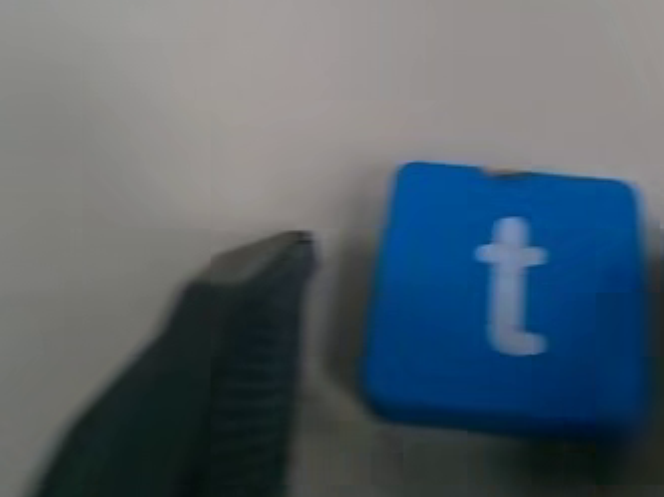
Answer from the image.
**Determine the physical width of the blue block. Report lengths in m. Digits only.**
0.032

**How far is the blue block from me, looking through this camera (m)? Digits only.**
0.094

